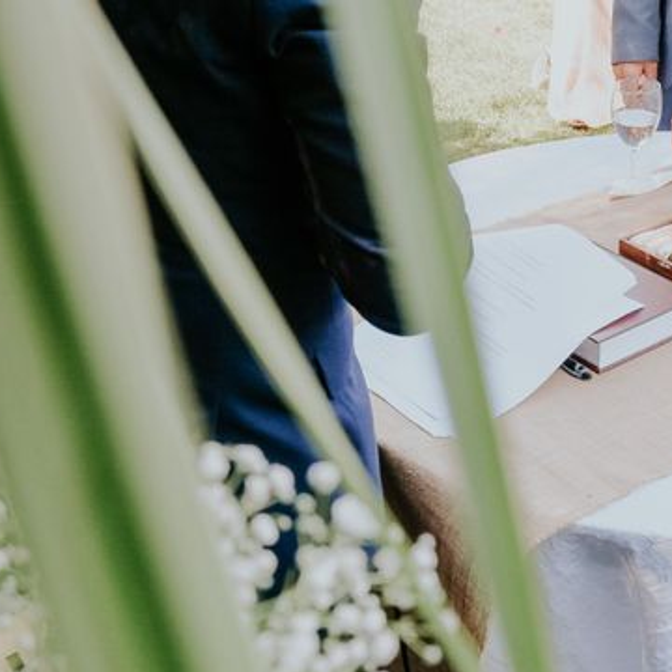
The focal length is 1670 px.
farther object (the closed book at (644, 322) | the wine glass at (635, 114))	the wine glass
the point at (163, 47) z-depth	2.18m
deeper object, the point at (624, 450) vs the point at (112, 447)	the point at (624, 450)
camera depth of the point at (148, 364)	1.11m
